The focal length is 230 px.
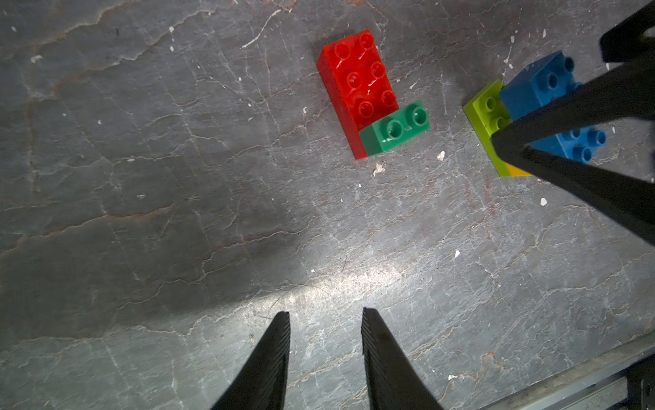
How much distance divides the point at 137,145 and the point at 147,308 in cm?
8.4

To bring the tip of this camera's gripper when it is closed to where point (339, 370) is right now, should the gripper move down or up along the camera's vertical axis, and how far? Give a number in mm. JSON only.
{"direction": "down", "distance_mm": 60}

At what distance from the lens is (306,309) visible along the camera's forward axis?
14.9cm

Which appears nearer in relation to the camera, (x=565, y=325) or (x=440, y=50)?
(x=440, y=50)

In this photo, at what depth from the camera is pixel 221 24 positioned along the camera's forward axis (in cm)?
13.2

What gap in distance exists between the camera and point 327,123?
149 mm

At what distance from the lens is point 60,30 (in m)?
0.114

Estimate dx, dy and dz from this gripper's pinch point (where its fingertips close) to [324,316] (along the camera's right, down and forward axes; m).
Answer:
(-0.001, 0.023, 0.057)

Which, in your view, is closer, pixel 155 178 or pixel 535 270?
pixel 155 178

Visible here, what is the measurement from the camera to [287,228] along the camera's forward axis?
145 mm

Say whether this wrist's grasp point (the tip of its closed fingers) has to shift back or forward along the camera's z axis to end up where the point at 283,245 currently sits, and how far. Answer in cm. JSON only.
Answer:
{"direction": "forward", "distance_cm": 4.9}

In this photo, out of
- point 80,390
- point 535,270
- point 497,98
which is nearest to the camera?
point 80,390

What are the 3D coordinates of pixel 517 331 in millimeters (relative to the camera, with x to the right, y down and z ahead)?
(165, 108, 197)

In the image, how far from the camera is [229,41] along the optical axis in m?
0.133

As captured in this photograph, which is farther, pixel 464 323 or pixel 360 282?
pixel 464 323

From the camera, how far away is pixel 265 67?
13.9 centimetres

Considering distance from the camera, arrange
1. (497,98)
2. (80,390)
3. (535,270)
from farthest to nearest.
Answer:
(535,270) → (497,98) → (80,390)

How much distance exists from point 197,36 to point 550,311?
338 millimetres

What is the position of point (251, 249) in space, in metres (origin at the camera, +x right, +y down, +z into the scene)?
(-0.045, 0.029, 0.140)

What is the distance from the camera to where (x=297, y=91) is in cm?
14.4

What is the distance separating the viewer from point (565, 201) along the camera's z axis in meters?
0.207

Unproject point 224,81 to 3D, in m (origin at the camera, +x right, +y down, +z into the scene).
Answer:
(-0.059, -0.063, 0.133)

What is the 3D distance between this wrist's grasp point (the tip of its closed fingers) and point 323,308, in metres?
0.060

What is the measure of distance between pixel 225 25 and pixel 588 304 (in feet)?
1.226

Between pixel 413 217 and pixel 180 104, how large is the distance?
163 mm

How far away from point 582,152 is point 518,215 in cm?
6.9

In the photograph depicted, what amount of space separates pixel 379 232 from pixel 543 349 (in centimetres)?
19.5
